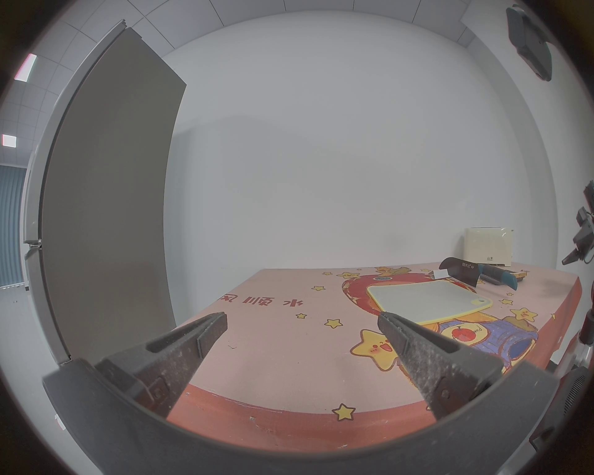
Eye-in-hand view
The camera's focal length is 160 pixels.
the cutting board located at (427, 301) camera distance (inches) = 11.2
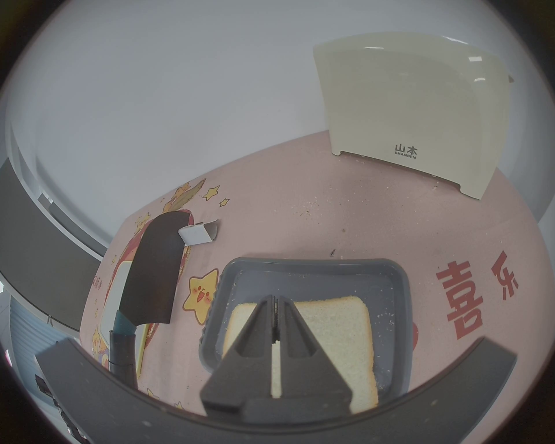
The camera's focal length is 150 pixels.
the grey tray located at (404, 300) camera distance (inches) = 3.0
